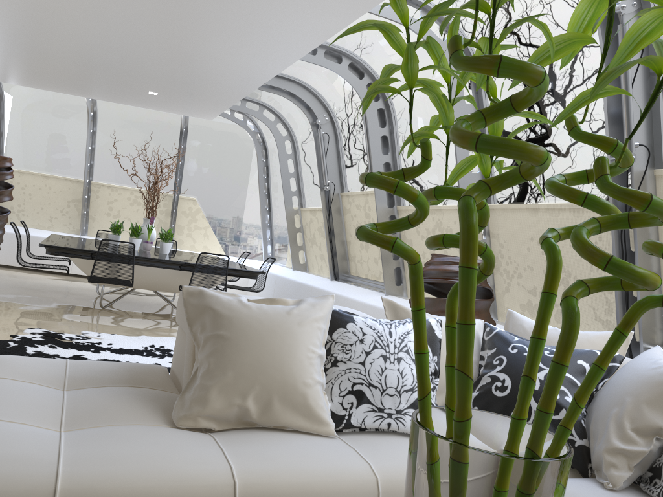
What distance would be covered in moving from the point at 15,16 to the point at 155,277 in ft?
10.1

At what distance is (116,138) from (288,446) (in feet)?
31.1

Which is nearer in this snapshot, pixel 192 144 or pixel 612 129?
pixel 612 129

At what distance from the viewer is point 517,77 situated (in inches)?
23.7

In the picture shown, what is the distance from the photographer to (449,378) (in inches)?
32.3

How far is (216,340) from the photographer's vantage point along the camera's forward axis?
6.75 ft

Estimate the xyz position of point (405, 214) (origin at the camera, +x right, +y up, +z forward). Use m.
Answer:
(0.81, 0.37, 6.28)

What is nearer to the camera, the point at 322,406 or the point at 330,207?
the point at 322,406

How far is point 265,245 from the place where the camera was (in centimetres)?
1093

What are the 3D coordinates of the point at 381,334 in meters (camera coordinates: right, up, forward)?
(0.20, -0.34, 2.28)

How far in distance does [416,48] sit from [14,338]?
16.3 feet

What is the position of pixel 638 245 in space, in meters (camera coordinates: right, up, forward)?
(1.89, 0.02, 3.54)

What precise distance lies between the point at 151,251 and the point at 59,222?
144 inches

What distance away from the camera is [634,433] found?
6.40 ft

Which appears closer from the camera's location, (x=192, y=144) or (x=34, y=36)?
(x=34, y=36)

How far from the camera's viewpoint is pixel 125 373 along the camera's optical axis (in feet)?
8.02

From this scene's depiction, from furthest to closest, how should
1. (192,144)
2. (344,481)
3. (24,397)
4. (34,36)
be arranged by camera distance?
1. (192,144)
2. (34,36)
3. (24,397)
4. (344,481)

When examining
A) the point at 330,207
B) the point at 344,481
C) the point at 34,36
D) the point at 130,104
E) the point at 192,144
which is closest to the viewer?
the point at 344,481

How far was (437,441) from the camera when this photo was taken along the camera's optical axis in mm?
680

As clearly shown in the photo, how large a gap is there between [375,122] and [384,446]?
476 centimetres

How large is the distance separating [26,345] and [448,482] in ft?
15.7

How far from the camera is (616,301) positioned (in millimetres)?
3634

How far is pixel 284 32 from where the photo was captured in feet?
15.9
